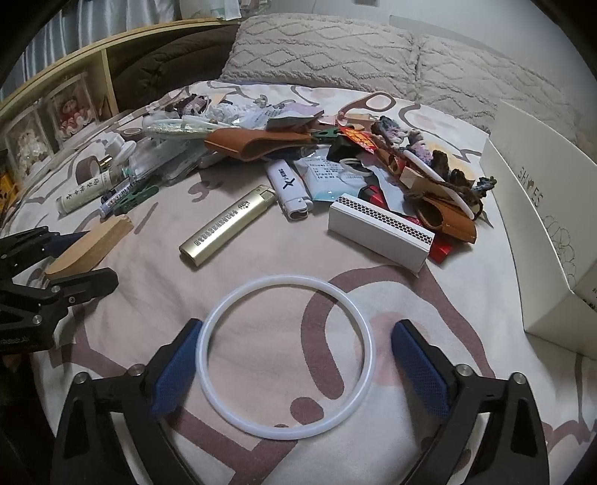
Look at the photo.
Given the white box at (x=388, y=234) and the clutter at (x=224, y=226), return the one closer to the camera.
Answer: The white box
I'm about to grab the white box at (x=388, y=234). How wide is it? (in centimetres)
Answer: 2.6 cm
